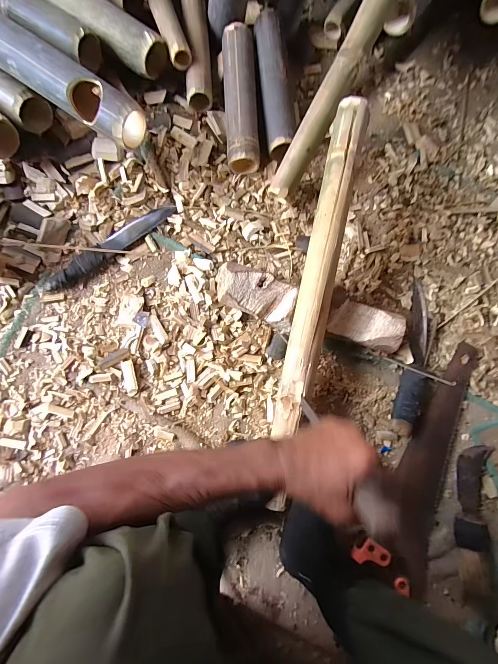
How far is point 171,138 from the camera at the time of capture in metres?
0.582

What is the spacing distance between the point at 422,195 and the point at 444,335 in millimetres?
280

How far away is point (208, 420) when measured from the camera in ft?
1.787

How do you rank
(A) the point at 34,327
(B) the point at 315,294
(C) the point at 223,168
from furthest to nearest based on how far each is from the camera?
(C) the point at 223,168, (A) the point at 34,327, (B) the point at 315,294

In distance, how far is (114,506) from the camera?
255mm

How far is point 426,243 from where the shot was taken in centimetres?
59.4

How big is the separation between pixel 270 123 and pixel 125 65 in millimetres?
279

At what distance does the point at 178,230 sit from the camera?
571 millimetres

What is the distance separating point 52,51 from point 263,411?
651 mm

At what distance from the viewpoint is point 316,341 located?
48.1cm

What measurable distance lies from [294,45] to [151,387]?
73.2 cm

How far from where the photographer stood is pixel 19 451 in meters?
0.504

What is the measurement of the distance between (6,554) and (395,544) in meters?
0.588

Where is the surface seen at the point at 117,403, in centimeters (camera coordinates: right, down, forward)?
(-23.0, 12.4, 52.9)

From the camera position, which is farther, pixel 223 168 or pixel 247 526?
pixel 223 168

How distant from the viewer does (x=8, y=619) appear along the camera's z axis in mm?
144

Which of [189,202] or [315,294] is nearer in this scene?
[315,294]

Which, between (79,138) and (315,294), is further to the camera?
(79,138)

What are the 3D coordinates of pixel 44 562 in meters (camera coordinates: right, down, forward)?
(-0.118, 0.132, 0.174)

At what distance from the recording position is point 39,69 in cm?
44.8

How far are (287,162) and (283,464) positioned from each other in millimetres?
485

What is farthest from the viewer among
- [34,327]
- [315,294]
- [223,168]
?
[223,168]

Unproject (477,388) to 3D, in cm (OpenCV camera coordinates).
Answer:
(43.7, 10.8, 58.2)
